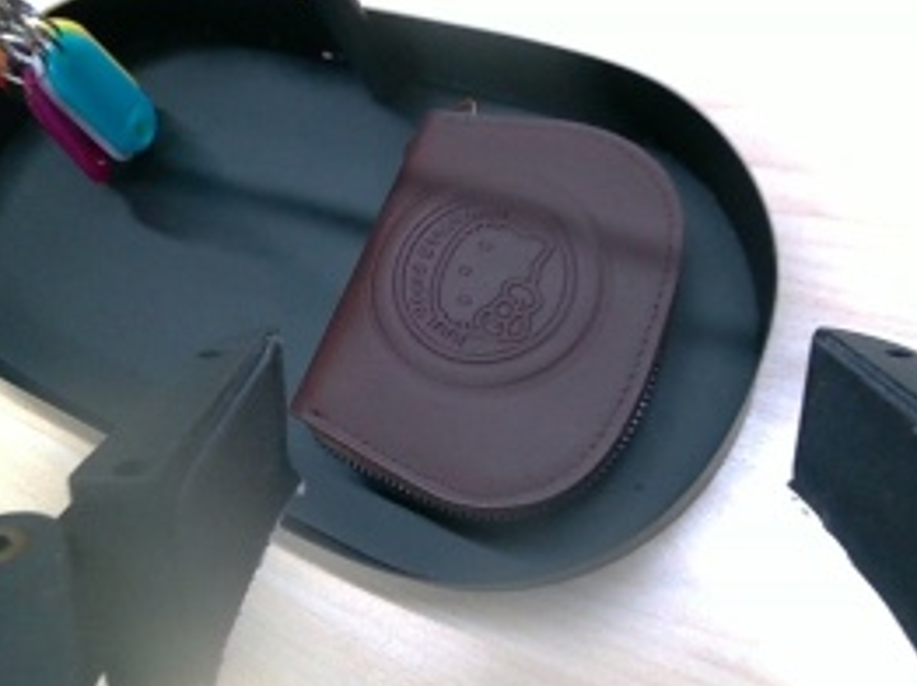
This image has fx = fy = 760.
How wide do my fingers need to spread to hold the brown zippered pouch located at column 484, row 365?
The brown zippered pouch located at column 484, row 365: about 8 cm.
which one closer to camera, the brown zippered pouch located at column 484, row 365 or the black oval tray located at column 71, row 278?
Should be the brown zippered pouch.
